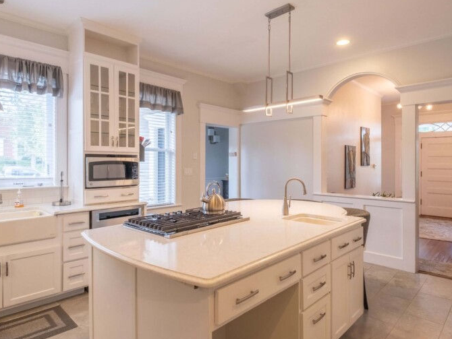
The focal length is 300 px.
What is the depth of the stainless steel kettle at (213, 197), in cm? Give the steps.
Edges: (213, 181), (213, 214)
Physical size ≈ 25.0 cm
Size in the image = 214 − 181 = 33 px
Depth = focal length × physical size / size in the image = 300 × 25.0 / 33 = 227.3 cm
